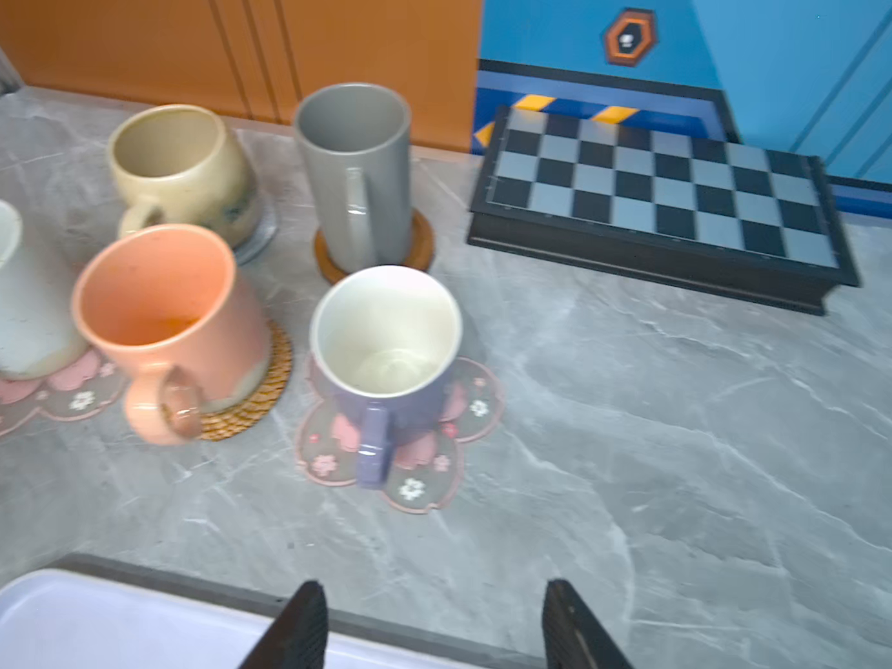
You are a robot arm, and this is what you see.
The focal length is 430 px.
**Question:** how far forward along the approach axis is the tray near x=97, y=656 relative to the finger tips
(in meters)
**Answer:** 0.085 m.

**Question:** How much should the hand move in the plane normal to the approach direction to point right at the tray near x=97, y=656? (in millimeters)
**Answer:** 192 mm left, 163 mm down.

